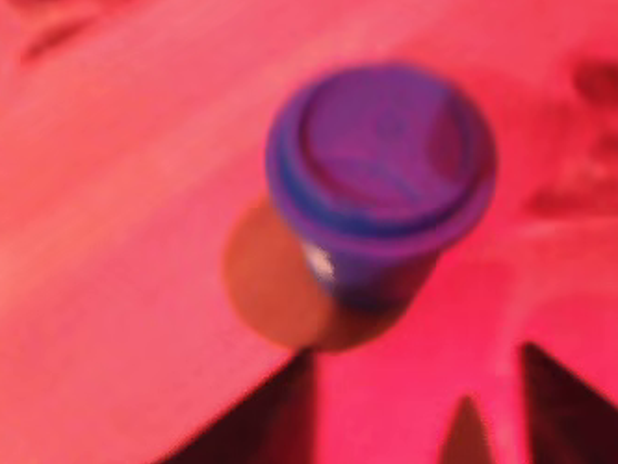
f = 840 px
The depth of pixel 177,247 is 16cm.
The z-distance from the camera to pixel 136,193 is 17cm.
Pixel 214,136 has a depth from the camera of 17cm.
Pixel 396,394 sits 15cm from the camera.
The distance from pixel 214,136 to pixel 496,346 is 7cm.
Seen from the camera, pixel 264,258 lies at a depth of 16cm.
